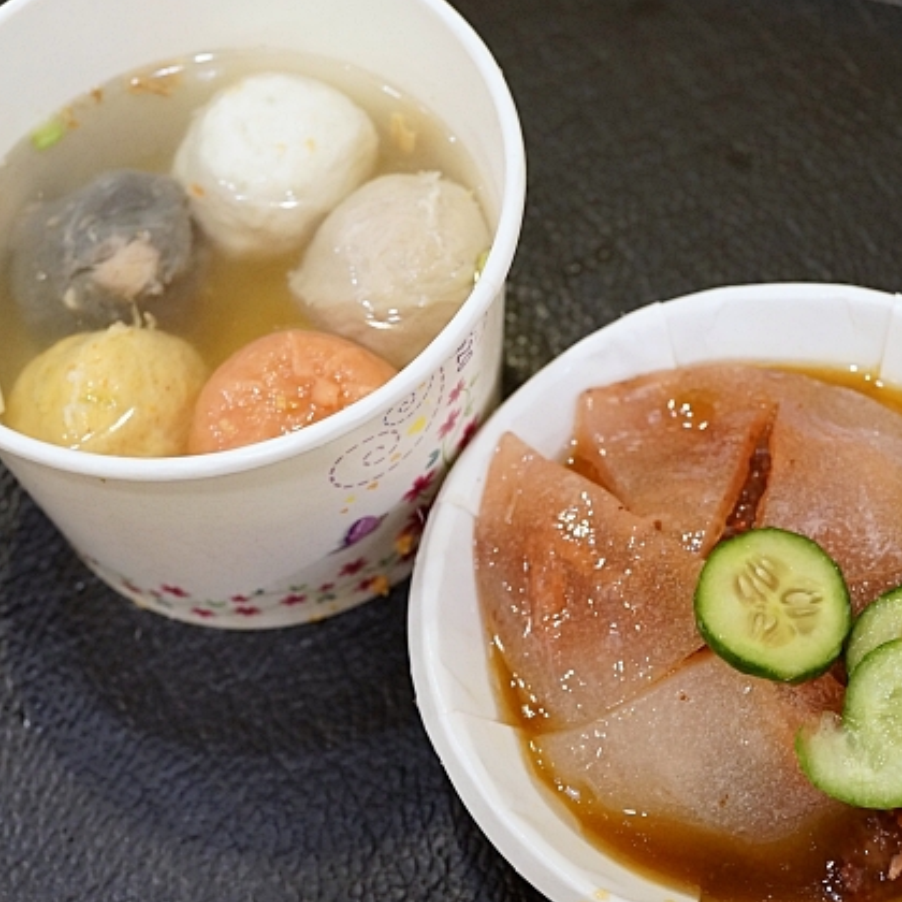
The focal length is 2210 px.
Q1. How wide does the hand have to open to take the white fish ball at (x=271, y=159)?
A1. It's about 3.6 cm across.

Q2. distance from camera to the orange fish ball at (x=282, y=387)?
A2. Roughly 38.1 cm.

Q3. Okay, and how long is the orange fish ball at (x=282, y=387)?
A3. Roughly 3.5 cm.

